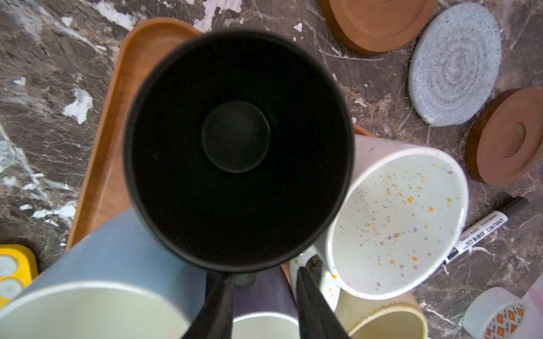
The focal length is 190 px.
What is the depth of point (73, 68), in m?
0.137
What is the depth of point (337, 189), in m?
0.085
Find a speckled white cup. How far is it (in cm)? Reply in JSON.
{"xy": [391, 236], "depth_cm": 14.5}
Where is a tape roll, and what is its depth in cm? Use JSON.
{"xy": [483, 325], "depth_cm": 29.5}
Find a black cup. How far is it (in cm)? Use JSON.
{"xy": [238, 138], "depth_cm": 15.7}
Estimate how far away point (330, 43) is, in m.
0.167
